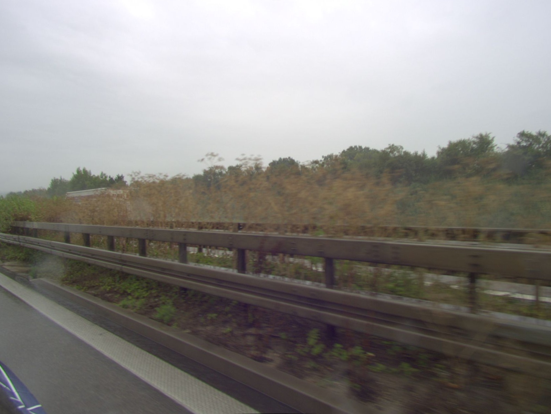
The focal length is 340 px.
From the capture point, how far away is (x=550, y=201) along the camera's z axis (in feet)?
8.58

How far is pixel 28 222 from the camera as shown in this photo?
39.5 feet

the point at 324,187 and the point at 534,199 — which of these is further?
the point at 324,187

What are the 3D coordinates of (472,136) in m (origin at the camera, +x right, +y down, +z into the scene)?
(15.62, -5.39, 26.96)

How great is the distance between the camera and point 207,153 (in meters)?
5.57

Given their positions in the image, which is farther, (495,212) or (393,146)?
(393,146)

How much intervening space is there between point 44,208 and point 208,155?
33.4ft

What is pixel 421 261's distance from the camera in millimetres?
2673

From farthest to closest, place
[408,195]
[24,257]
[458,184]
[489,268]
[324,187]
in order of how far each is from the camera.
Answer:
1. [24,257]
2. [324,187]
3. [408,195]
4. [458,184]
5. [489,268]

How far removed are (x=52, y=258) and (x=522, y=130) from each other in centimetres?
2876

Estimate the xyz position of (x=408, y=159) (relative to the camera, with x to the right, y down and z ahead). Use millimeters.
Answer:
(11227, -3886, 28908)

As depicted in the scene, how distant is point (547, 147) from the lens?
2223 cm

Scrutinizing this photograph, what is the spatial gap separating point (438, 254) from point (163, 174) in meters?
5.21

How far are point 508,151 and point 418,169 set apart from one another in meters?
6.41

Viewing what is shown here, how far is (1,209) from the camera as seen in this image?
502 inches

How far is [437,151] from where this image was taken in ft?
95.3

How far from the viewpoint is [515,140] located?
24.2 meters

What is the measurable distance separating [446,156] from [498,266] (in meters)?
27.3

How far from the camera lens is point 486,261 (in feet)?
7.87

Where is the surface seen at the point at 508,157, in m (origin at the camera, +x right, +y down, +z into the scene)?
(16.35, -3.40, 23.98)

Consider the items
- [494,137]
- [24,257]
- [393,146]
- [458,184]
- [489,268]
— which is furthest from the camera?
[393,146]

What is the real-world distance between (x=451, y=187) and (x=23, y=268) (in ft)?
36.7

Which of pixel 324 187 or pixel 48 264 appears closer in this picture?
pixel 324 187
